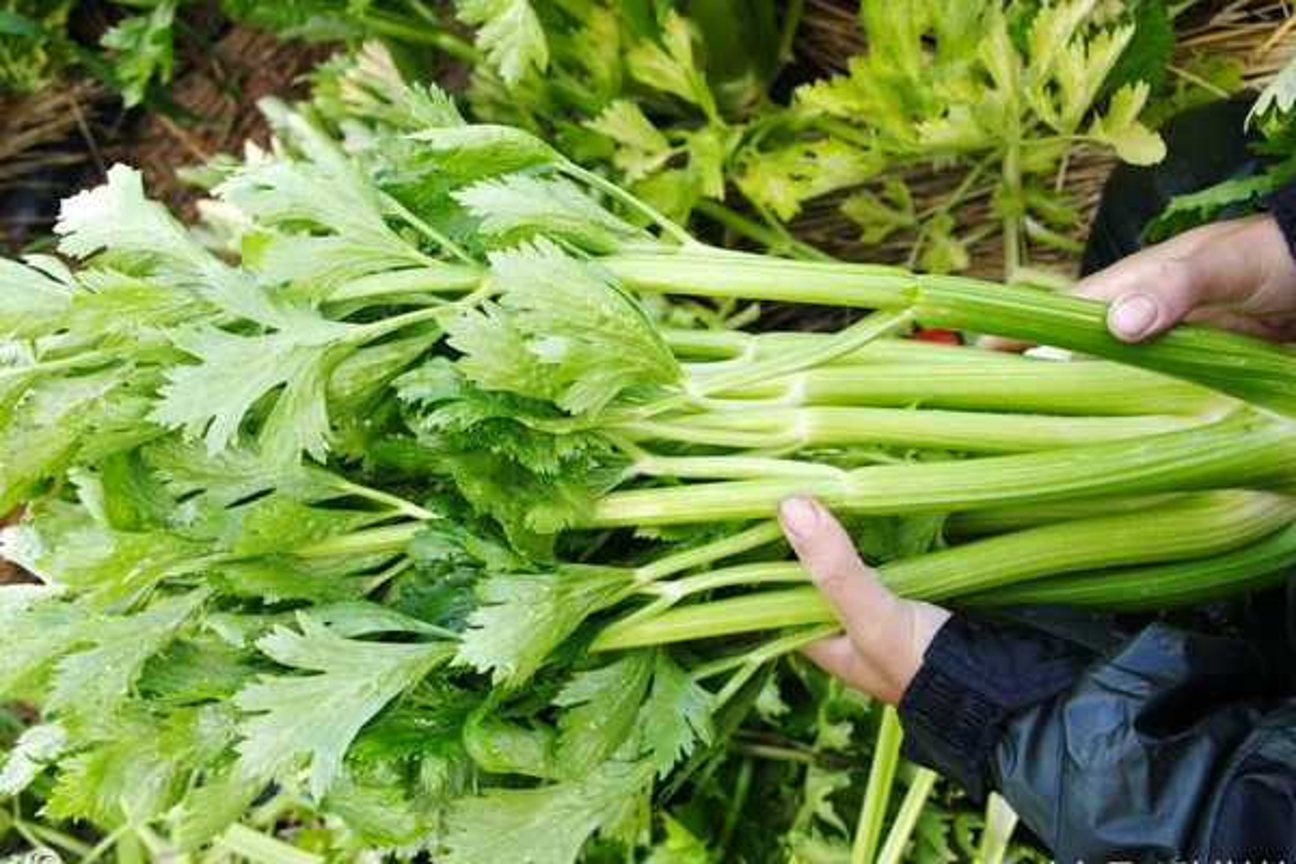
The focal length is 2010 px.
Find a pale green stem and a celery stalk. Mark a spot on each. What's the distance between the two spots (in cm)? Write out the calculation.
Pale green stem: pixel (709, 551), depth: about 98.5 cm
Celery stalk: pixel (895, 428), depth: about 98.2 cm
Offset in the image plane: about 10.9 cm
Depth offset = 98.5 - 98.2 = 0.3 cm
Straight-line distance = sqrt(offset in the image plane^2 + depth offset^2) = sqrt(10.9^2 + 0.3^2) = 10.9 cm
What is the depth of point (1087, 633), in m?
0.98
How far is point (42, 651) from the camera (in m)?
0.96
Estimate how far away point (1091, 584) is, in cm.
103.1
